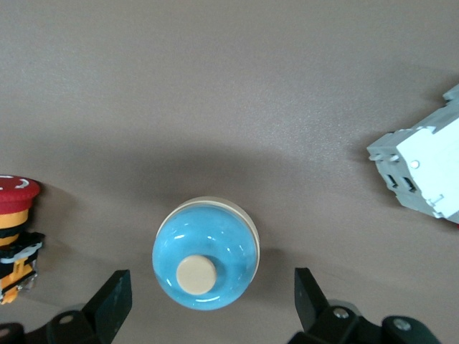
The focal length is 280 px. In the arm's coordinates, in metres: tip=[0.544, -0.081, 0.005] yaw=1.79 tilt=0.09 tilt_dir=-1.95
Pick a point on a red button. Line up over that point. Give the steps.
Red button: pixel (18, 190)
Going straight down, the gripper lands at: (212, 274)
Error right in the picture ≈ -0.110 m
Error up in the picture ≈ 0.051 m
Picture right, in the arm's axes = (cos(yaw), sin(yaw)) = (cos(1.79), sin(1.79)) = (-0.217, 0.976)
Picture up, in the arm's axes = (-sin(yaw), cos(yaw)) = (-0.976, -0.217)
Move = error right × picture right + error up × picture up = -0.110 × (-0.217, 0.976) + 0.051 × (-0.976, -0.217) = (-0.026, -0.118) m
Goal = tip + move = (0.544, -0.081) + (-0.026, -0.118) = (0.518, -0.199) m
Distance to move = √((-0.026)² + (-0.118)²) = 0.121 m
Lined up to begin with (within 0.02 m)? 0.121 ≥ 0.02, so no
